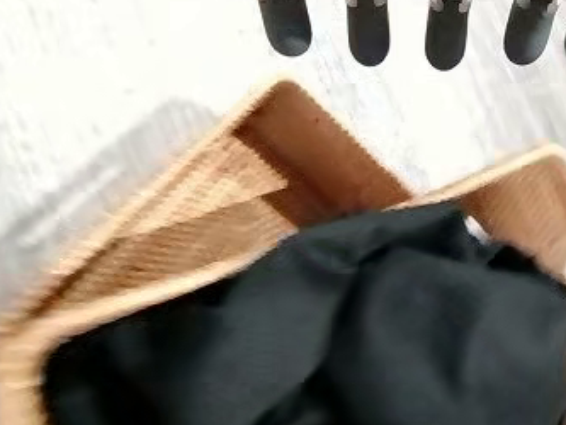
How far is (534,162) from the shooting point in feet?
1.235

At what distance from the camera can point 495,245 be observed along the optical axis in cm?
31.8

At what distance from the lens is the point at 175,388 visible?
22.6 centimetres

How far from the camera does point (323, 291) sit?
0.863 feet

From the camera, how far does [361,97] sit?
0.642 metres

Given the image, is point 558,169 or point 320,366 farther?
point 558,169

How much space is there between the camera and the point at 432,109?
0.685 metres

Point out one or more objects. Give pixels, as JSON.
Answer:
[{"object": "black garment", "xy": [352, 403]}]

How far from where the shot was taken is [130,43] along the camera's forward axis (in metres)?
0.544

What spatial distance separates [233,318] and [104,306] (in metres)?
0.050

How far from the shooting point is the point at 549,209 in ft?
1.275

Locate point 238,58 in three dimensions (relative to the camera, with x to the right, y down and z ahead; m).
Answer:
(-0.047, -0.172, 0.590)

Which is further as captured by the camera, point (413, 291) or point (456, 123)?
point (456, 123)

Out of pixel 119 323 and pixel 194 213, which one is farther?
pixel 194 213

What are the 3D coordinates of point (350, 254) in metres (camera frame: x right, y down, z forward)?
(0.036, 0.022, 0.277)

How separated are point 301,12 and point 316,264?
13.6 centimetres

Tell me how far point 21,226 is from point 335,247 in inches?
11.69

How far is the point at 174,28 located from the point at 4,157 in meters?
0.204
